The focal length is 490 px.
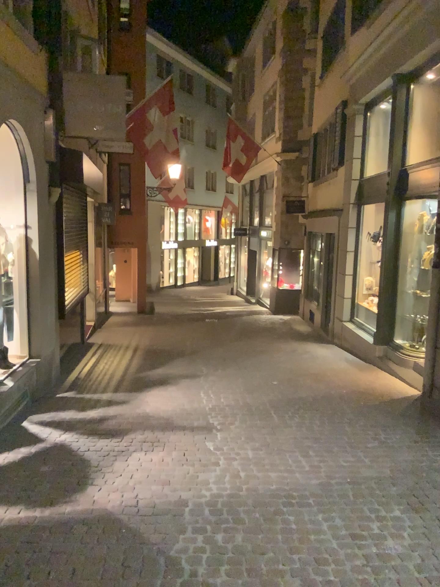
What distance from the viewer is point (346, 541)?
112 inches

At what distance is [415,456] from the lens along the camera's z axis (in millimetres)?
4117

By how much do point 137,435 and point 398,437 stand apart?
94.7 inches

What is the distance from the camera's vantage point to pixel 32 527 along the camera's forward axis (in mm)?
2861

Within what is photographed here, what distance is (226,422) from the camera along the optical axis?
486 centimetres

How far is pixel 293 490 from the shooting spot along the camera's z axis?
3.44 m

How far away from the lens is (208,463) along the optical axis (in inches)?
152

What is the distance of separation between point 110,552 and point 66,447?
1.57 metres

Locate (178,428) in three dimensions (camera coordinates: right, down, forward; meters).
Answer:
(-0.38, 1.34, 4.61)

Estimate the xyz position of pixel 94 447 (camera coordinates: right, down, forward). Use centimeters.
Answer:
(-105, 134, 409)

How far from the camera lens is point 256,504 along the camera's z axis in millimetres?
3219

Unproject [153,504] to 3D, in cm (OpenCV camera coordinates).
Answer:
(-43, 141, 318)

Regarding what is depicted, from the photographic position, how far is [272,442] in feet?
14.3

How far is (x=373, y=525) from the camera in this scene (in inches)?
119
